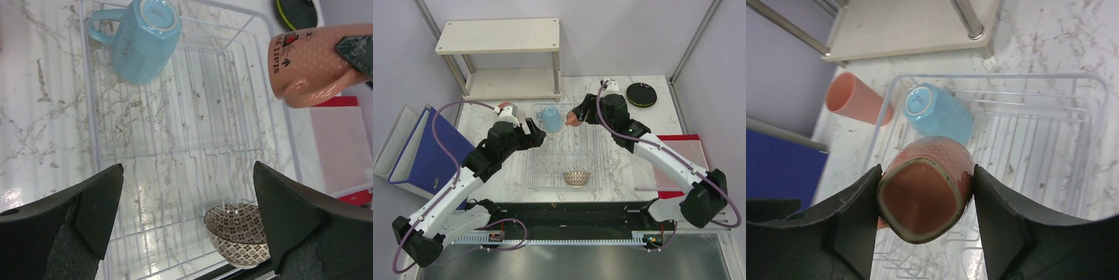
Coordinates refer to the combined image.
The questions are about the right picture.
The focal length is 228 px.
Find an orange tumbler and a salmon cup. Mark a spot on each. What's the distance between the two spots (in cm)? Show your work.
Orange tumbler: pixel (854, 99), depth: about 42.5 cm
Salmon cup: pixel (924, 201), depth: about 12.1 cm
Offset across the image: about 17.8 cm
Depth offset = 42.5 - 12.1 = 30.4 cm
Straight-line distance = sqrt(offset across the image^2 + depth offset^2) = sqrt(17.8^2 + 30.4^2) = 35.2 cm
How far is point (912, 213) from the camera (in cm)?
12.2
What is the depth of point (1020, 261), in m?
0.068
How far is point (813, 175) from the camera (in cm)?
59.2
